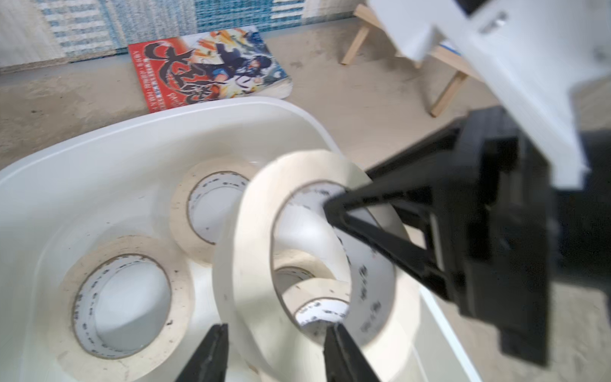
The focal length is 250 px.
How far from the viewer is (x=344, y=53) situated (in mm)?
469

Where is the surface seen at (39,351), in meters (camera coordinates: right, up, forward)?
(-0.235, -0.133, 0.200)

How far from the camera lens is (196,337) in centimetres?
23.9

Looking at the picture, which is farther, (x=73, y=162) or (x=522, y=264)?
(x=73, y=162)

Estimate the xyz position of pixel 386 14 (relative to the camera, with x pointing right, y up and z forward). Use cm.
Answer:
(2.9, 6.1, 9.8)

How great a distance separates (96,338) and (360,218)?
254 millimetres

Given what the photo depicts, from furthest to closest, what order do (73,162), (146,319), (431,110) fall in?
(431,110) > (146,319) > (73,162)

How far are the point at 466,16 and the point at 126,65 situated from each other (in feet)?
1.382

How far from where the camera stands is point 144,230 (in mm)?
260

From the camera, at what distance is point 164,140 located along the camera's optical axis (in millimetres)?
246

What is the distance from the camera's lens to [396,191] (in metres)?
0.123

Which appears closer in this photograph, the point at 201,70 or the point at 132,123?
the point at 132,123

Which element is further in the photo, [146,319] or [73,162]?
[146,319]

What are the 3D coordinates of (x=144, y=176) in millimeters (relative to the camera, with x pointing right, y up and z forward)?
(-182, 16, 269)

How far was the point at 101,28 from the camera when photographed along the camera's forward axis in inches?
12.96

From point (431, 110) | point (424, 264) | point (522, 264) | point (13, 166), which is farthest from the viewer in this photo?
point (431, 110)

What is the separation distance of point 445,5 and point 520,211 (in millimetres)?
64

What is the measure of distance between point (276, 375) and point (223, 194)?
0.228 m

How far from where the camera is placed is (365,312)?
0.156 metres

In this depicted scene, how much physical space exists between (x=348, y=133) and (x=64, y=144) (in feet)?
1.102

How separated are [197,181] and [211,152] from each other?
45mm

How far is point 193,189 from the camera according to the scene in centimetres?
25.8

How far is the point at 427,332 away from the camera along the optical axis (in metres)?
0.241
